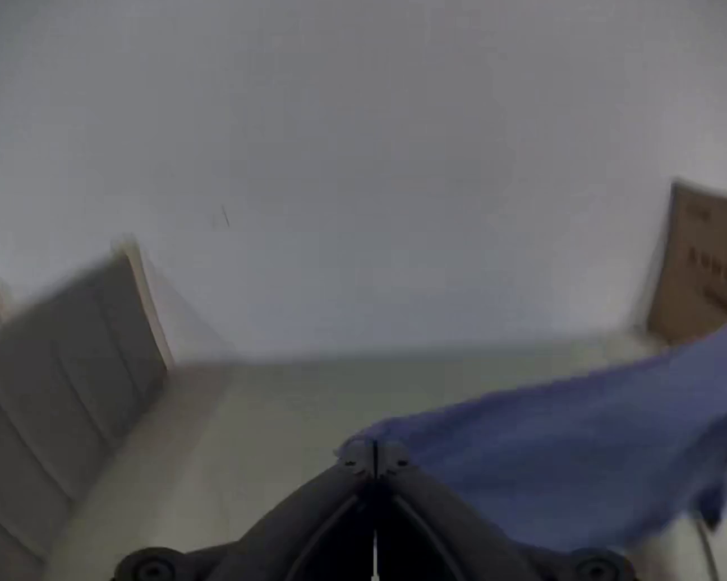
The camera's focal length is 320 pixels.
Depth of the point at x=443, y=354 from the viewer? Tell me briefly.
76cm from the camera.
Depth reading at the point at x=183, y=122? Tell me briefly.
Around 59cm.
What's the spatial distance between the point at x=183, y=122 and the point at x=205, y=322? Tell me briefly.
About 50cm.
Give me the range from the camera to the point at x=118, y=321. Tell me briefly.
60cm from the camera.
At what distance from the camera does the point at x=205, y=322 appear? Tell me briefly.
78cm, roughly.
If I'm looking through this camera, how far away is the point at x=175, y=539? Answer in a sentence.
I'd estimate 33cm.
